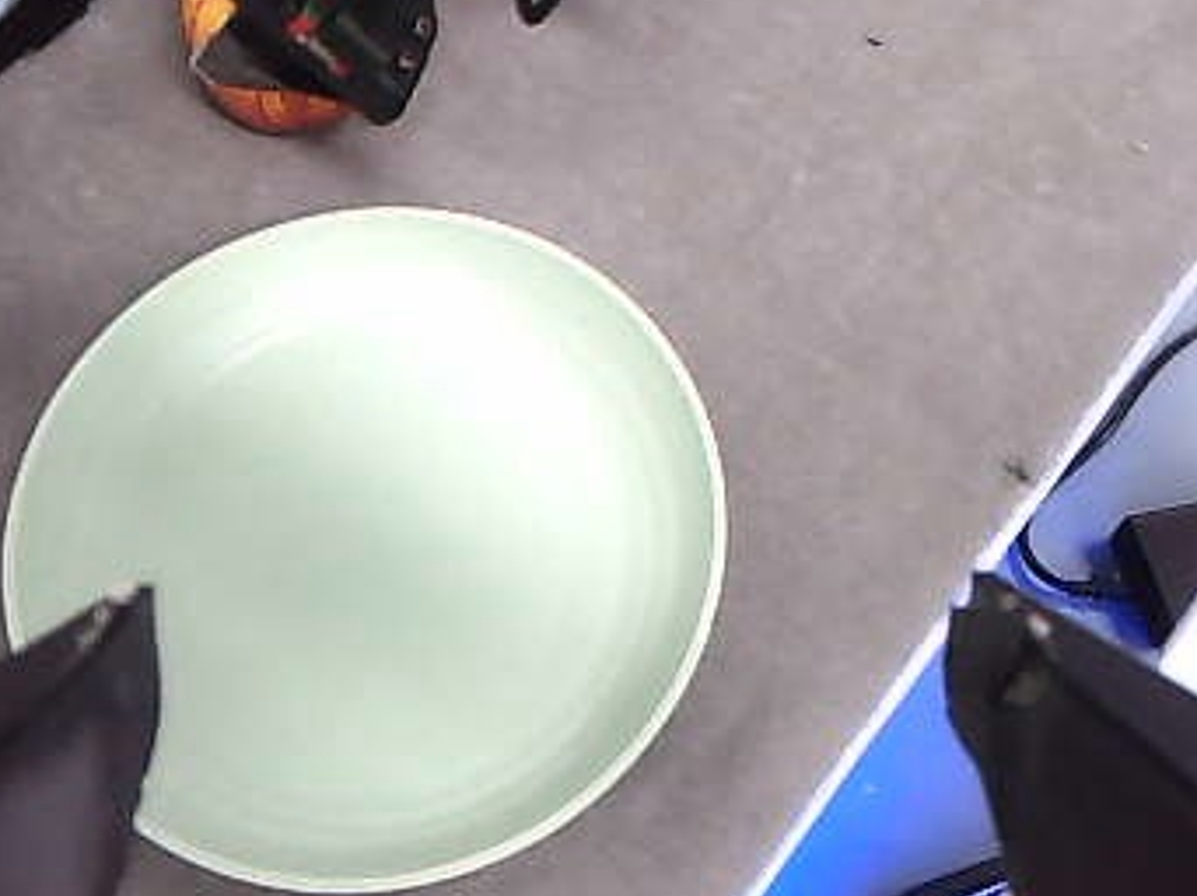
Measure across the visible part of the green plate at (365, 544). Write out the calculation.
Real size: about 19.8 cm
Edges: (185, 268), (565, 823)
Size in pixels = sqrt((565 - 185)^2 + (823 - 268)^2) = 673 px
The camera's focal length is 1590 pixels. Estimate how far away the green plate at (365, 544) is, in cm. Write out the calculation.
Distance = focal length * real size / size in pixels = 1590 * 19.8 / 673 = 46.8 cm
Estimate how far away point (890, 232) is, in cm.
51.3
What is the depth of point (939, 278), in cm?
50.4
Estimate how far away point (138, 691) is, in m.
0.12
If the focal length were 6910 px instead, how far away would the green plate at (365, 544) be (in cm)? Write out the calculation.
Distance = focal length * real size / size in pixels = 6910 * 19.8 / 673 = 203.3 cm
